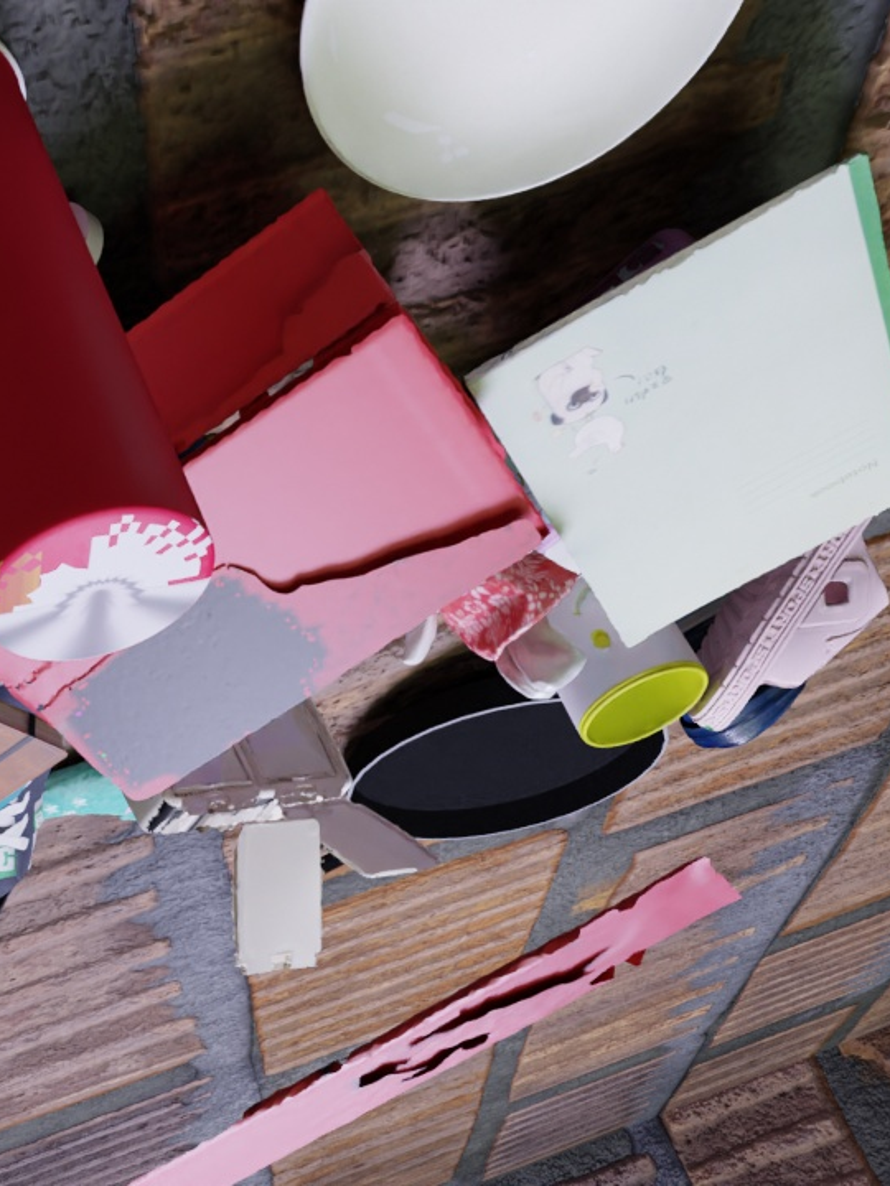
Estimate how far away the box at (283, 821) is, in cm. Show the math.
Edge pixels: (180, 778), (312, 966)
Physical size ≈ 12.7 cm
Size in the image = sqrt((312 - 180)^2 + (966 - 778)^2) = 230 px
Focal length ≈ 1510 px
Depth = focal length * physical size / size in the image = 1510 * 12.7 / 230 = 83.4 cm
